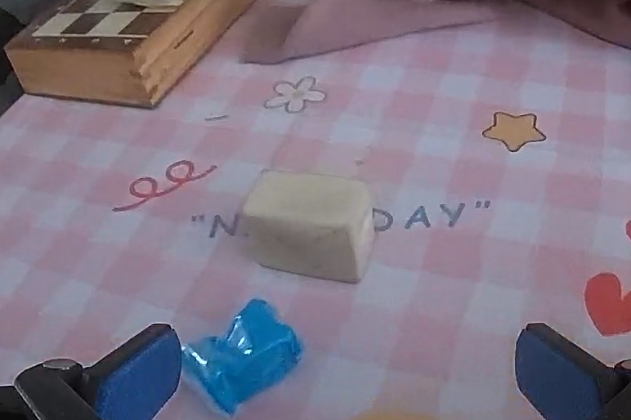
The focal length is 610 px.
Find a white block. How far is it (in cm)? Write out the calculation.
Pixel: (307, 223)
Edges: (300, 273), (315, 174)
Span in pixels = √((315 − 300)² + (273 − 174)²) = 100 px
Actual span ≈ 4.7 cm
Depth = focal length × actual span / span in pixels = 610 × 4.7 / 100 = 28.7 cm
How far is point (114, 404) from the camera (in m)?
0.09
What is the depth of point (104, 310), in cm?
29.1
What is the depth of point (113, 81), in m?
0.40
